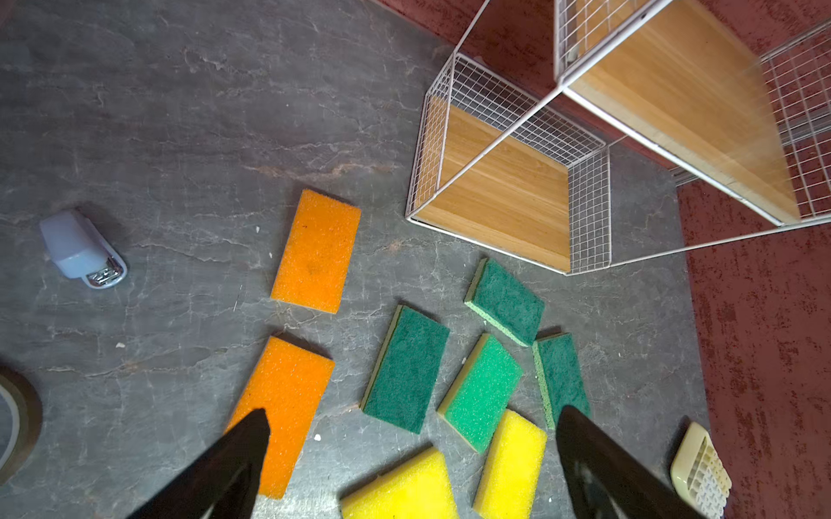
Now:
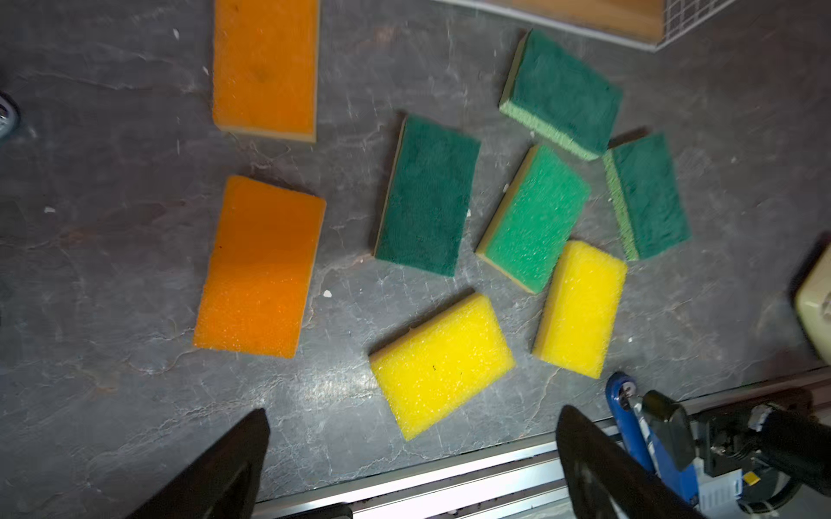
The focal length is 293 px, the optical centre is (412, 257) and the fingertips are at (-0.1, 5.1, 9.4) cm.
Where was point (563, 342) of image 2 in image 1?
[498, 500]
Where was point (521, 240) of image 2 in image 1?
[471, 407]
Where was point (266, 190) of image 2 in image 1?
[296, 351]
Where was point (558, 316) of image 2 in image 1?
[495, 476]
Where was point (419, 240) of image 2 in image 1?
[398, 401]
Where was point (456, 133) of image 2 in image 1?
[434, 322]
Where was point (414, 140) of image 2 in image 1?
[405, 324]
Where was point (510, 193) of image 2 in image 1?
[466, 366]
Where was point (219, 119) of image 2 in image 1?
[275, 295]
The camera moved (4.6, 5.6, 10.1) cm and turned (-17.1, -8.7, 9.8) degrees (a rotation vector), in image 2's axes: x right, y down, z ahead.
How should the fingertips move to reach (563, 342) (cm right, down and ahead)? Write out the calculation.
Same point in image 1: (498, 500)
Lens distortion: small, but non-square pixels can throw off triangulation
Estimated depth ≈ 27.9 cm
Right of the camera ≈ 14.5 cm
Down from the camera ≈ 7.6 cm
From the fingertips = (right, down, depth) - fingertips = (14.5, 7.6, 27.9) - (-0.1, 5.1, 9.4) = (14.6, 2.5, 18.5) cm
Between the fingers? no
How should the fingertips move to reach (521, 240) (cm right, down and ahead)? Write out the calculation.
Same point in image 1: (471, 407)
Lens distortion: small, but non-square pixels can throw off triangulation
Estimated depth ≈ 26.8 cm
Right of the camera = (x - centre x) · depth / focal length = (521 - 412) · 26.8 / 293 = 10.0 cm
Down from the camera = (y - centre y) · depth / focal length = (240 - 257) · 26.8 / 293 = -1.6 cm
From the fingertips = (right, down, depth) - fingertips = (10.0, -1.6, 26.8) - (-0.1, 5.1, 9.4) = (10.1, -6.7, 17.4) cm
Between the fingers? no
